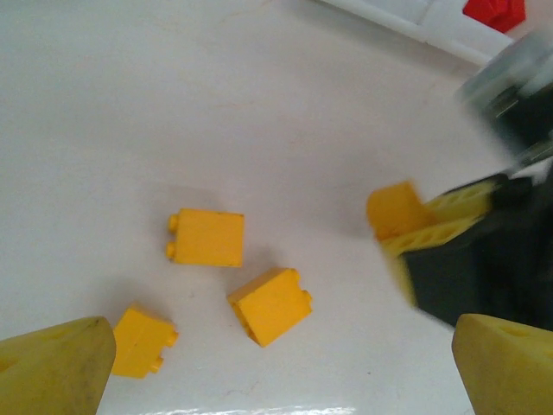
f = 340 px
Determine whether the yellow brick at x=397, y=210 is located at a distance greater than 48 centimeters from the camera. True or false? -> False.
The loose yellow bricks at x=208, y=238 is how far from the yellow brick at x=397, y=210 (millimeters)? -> 111 millimeters.
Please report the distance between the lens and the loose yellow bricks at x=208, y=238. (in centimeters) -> 19.4 centimeters.
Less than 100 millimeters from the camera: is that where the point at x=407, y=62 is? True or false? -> False.
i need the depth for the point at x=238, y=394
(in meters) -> 0.217 meters.
